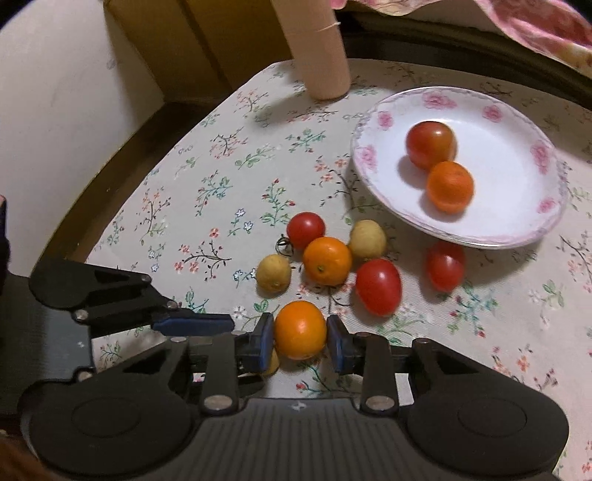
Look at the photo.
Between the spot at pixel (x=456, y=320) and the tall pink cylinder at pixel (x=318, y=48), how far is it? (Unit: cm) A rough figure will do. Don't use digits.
Twenty-eight centimetres.

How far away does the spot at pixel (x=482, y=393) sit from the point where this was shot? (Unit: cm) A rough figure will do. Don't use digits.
Five centimetres.

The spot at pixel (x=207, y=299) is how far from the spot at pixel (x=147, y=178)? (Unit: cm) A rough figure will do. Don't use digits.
Twenty-one centimetres.

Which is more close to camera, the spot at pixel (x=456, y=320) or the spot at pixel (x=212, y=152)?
The spot at pixel (x=456, y=320).

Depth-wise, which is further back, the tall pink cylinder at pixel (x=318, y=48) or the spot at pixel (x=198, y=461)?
The tall pink cylinder at pixel (x=318, y=48).

